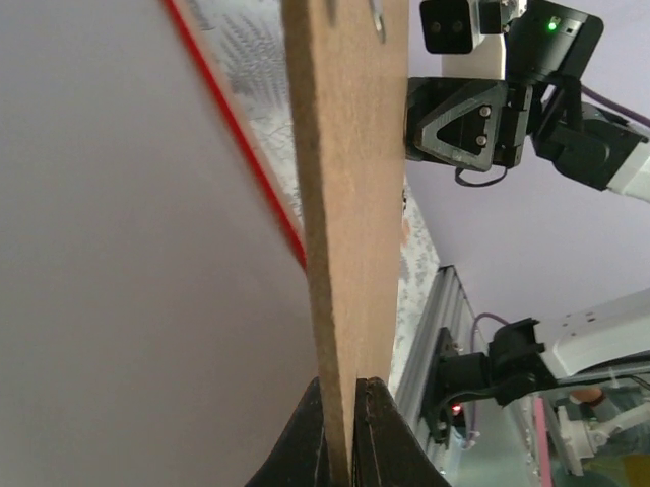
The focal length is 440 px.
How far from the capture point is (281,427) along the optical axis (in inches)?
12.41

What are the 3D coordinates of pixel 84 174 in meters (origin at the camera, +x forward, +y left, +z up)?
(0.240, 0.130, 0.038)

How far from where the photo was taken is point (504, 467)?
2.557 ft

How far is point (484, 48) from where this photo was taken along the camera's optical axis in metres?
0.321

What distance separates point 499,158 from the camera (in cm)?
33.7

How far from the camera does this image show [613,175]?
0.393 meters

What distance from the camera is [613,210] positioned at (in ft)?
2.447

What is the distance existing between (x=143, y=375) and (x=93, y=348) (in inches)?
1.22

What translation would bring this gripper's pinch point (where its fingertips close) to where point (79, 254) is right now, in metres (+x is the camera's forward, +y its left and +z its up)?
(0.129, 0.128, 0.029)

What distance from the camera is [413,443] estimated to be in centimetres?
6.3

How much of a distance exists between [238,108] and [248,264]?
0.144 metres

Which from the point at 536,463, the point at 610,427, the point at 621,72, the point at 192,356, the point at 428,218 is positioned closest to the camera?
the point at 192,356

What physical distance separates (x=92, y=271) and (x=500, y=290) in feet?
2.630

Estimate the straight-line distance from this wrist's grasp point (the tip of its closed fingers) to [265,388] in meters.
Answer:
0.233

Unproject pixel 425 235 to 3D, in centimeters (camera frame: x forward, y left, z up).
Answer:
(78.8, -18.0, 1.4)

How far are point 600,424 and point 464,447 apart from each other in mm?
1046

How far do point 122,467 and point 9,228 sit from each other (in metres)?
0.123

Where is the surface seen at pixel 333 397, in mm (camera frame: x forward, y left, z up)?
(69, -1, -24)

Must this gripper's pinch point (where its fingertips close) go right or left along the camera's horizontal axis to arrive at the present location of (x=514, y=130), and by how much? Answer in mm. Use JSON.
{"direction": "right", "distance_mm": 138}

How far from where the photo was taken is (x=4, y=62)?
21.9cm

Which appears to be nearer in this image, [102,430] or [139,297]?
[102,430]

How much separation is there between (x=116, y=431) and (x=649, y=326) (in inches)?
20.38

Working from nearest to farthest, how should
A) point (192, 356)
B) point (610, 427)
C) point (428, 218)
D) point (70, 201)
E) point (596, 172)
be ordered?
point (70, 201) < point (192, 356) < point (596, 172) < point (428, 218) < point (610, 427)

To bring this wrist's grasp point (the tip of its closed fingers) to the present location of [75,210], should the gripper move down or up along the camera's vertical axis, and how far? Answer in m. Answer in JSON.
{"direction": "up", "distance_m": 0.051}

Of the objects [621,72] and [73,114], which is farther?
[621,72]

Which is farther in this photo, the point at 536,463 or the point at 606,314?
the point at 536,463

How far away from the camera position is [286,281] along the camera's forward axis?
1.225 ft
